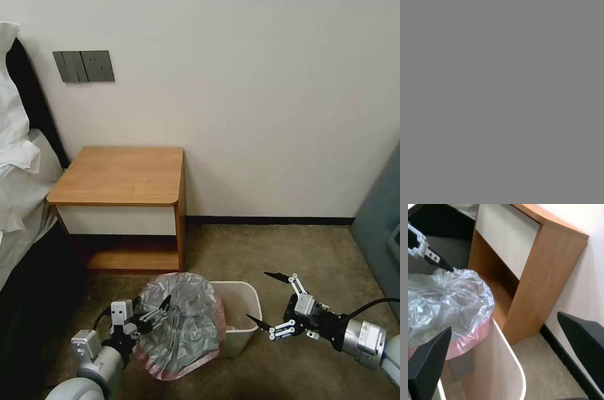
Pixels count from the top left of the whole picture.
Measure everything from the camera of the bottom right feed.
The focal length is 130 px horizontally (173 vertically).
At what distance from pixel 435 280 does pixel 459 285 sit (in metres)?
0.057

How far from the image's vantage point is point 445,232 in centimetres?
67.2

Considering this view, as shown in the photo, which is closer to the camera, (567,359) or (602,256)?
(602,256)

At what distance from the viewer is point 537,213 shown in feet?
1.192

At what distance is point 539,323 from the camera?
29.04 inches

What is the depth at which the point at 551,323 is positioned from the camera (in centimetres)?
74.5

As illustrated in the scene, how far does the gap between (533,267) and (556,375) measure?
0.426 metres

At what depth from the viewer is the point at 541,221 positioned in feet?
1.219

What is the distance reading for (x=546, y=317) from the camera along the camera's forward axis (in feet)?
2.478

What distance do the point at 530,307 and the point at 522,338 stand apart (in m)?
0.178

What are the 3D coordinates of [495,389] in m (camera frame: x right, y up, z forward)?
(-0.026, -0.152, 0.306)

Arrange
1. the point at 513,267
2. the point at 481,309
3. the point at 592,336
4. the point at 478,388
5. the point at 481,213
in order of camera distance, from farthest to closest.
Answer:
the point at 481,213 → the point at 513,267 → the point at 478,388 → the point at 481,309 → the point at 592,336

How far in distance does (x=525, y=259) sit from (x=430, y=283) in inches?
11.28

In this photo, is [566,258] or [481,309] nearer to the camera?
[481,309]

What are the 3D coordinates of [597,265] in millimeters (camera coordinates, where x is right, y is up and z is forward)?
(370, 109, 563)

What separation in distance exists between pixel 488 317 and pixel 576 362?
1.878 ft

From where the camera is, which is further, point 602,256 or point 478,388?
point 602,256

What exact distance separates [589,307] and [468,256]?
0.697m

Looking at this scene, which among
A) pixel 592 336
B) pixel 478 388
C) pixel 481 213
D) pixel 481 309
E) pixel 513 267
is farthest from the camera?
pixel 481 213

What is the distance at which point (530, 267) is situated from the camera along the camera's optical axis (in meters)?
0.443

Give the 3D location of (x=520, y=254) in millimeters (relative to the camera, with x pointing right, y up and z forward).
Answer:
(48, 118, 449)

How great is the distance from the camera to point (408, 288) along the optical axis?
0.255 metres

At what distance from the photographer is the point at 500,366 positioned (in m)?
0.286
